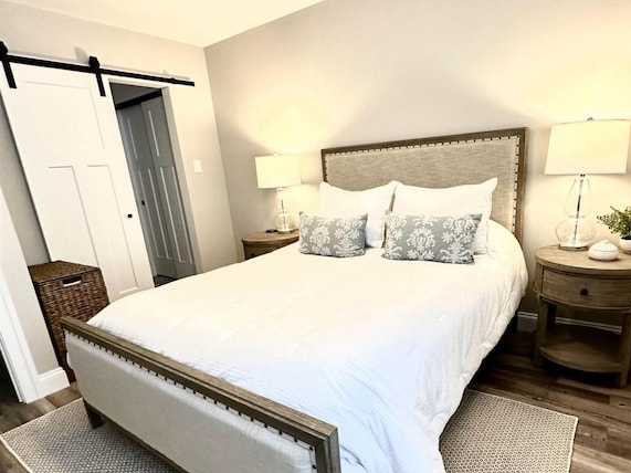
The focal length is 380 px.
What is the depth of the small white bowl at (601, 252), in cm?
205.7
